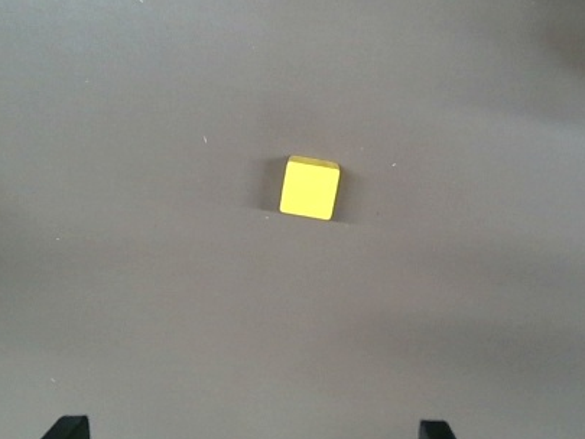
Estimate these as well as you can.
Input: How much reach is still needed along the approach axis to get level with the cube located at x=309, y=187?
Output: 37.0cm
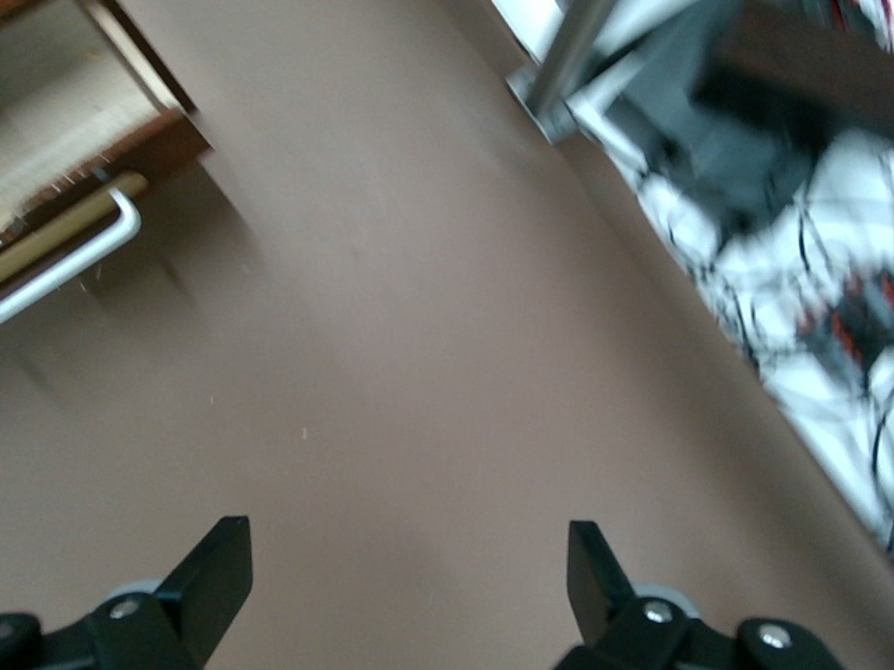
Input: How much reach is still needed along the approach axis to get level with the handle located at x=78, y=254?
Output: 26.5cm
